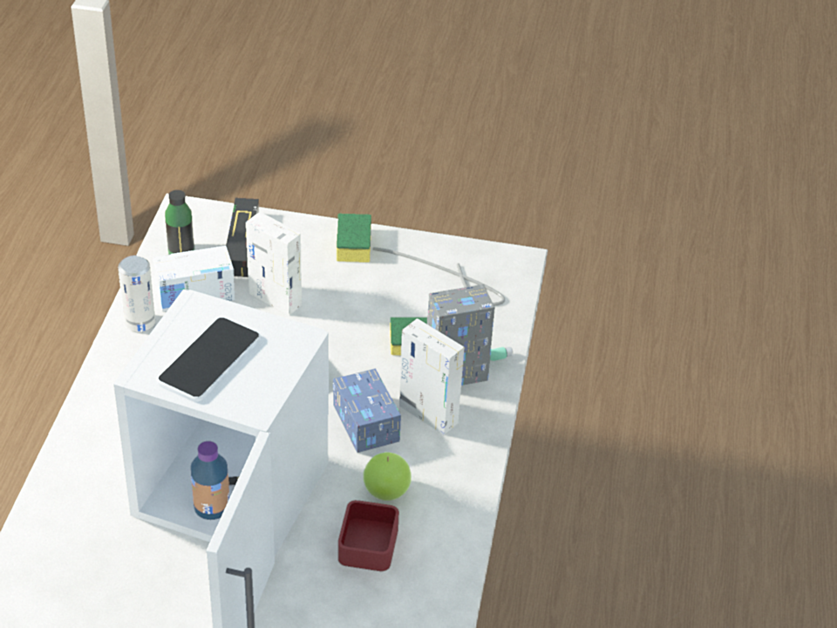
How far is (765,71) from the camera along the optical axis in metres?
4.69

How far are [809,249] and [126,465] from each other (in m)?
2.29

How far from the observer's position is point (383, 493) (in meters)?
2.44

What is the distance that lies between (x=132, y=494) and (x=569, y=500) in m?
1.29

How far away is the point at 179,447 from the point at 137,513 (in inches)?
5.35

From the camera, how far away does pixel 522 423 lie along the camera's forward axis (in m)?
3.59

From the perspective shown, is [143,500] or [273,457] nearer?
[273,457]

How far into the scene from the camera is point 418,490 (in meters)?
2.50

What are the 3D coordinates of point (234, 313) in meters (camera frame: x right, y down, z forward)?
(-0.273, -0.001, 2.360)

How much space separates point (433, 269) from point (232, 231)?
1.218 feet

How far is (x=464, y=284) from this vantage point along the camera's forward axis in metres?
2.85

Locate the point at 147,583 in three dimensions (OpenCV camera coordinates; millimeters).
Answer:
(-399, 396, 2342)

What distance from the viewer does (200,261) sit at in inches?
108.93

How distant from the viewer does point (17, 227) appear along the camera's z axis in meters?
4.03

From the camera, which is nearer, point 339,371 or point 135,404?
point 135,404

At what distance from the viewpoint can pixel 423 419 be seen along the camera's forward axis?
8.536 feet

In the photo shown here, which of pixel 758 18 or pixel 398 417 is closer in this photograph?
pixel 398 417

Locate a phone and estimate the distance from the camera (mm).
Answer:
(208,358), 2275 mm
